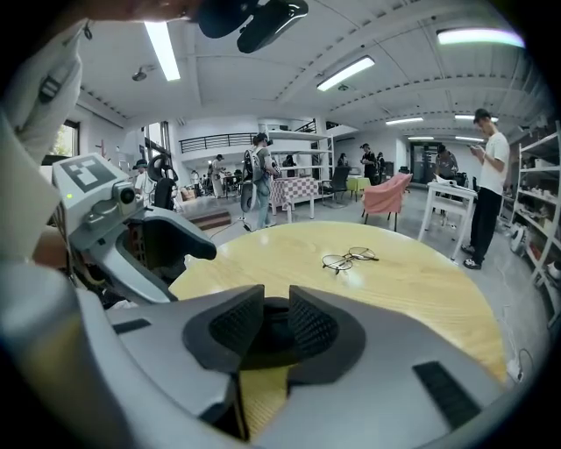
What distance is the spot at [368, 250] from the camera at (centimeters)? Around 26.8 cm.
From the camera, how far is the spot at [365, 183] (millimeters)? Depth: 3260 mm.
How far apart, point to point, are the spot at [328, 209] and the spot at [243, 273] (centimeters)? I get 307.7 cm.
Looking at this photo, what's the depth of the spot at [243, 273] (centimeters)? Depth: 25.1 cm.
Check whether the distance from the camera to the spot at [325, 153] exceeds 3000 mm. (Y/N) Y
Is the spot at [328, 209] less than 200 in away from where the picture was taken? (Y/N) Y
